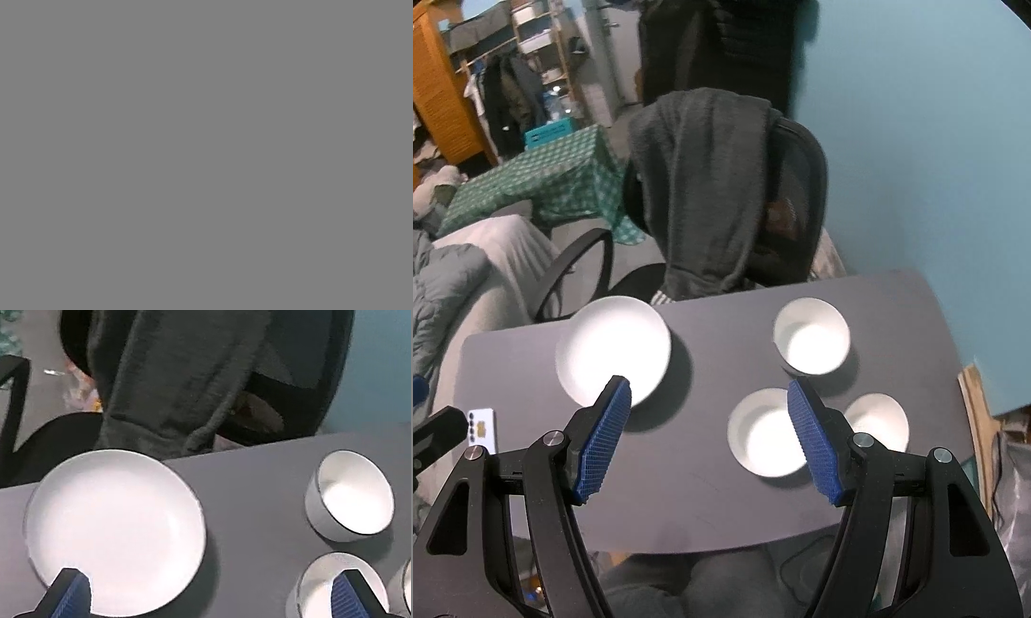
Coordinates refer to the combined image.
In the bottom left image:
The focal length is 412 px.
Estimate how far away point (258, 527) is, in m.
0.46
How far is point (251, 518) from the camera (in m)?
0.46
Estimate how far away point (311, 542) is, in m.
0.46
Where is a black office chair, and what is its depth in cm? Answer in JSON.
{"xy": [319, 322], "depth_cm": 52.5}
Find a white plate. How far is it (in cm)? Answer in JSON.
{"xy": [116, 532], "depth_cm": 39.4}
